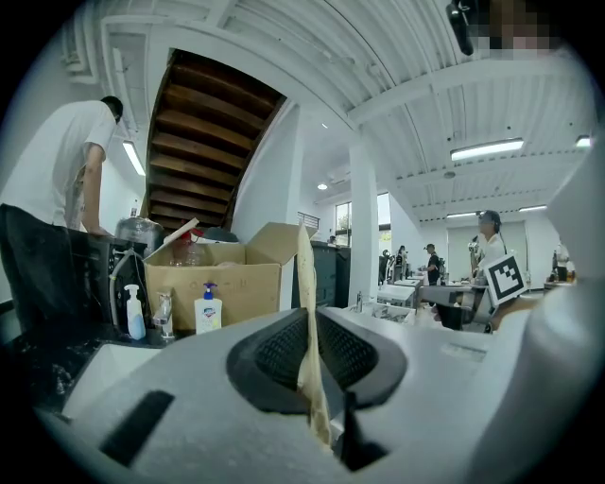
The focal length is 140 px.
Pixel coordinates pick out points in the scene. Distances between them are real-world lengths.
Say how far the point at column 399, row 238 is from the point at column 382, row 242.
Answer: 85 cm
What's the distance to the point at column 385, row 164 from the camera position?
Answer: 217 cm
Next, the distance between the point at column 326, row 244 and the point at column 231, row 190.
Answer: 161 cm
